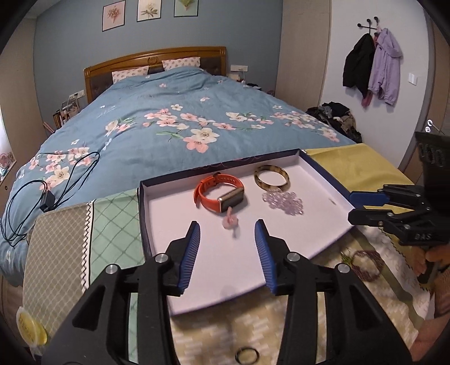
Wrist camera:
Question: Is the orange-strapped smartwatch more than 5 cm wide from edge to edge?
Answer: Yes

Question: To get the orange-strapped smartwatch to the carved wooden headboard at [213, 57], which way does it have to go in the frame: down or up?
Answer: Up

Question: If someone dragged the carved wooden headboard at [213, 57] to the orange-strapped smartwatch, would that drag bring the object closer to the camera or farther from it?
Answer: Closer

